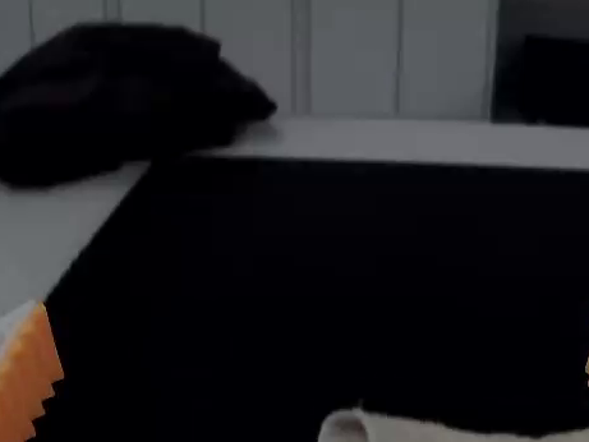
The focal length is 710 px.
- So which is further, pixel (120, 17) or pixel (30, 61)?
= pixel (120, 17)
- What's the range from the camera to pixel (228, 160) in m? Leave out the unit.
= 0.9
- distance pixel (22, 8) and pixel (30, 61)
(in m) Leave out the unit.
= 3.0
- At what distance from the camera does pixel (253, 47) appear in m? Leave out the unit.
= 3.5
